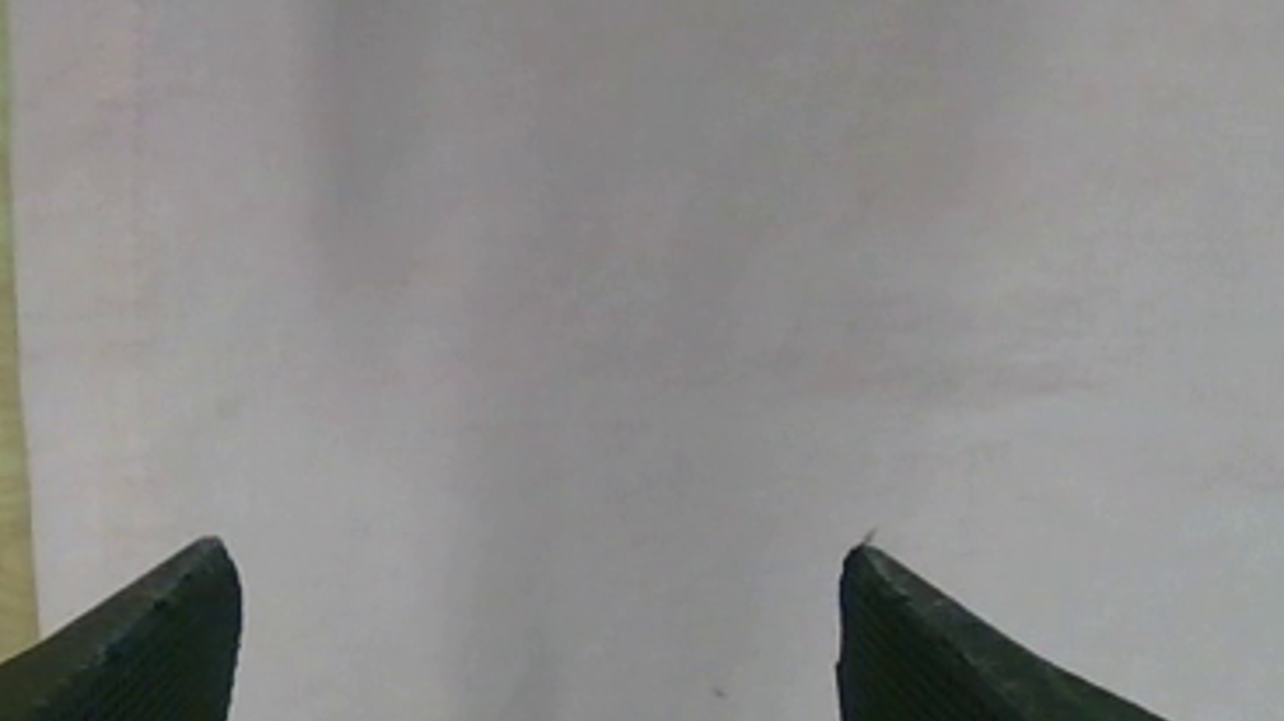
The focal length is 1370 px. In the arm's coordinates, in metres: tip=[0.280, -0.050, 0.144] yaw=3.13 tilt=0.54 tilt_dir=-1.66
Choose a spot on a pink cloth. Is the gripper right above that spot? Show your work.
Pink cloth: pixel (704, 68)
Spot straight below the gripper: (510, 292)
Error right in the image: about 0.037 m
Error up in the image: about 0.044 m
Image right, in the arm's axes = (cos(yaw), sin(yaw)) = (cos(3.13), sin(3.13)) = (-1.000, 0.012)
Image up, in the arm's axes = (-sin(yaw), cos(yaw)) = (-0.012, -1.000)
Move = error right * image right + error up * image up = 0.037 * (-1.000, 0.012) + 0.044 * (-0.012, -1.000) = (-0.038, -0.044) m
Target = tip + move = (0.280, -0.050) + (-0.038, -0.044) = (0.242, -0.094) m
Length of the move = sqrt((-0.038)^2 + (-0.044)^2) = 0.058 m
Lined up (within 0.02 m)? 0.058 >= 0.02, so no
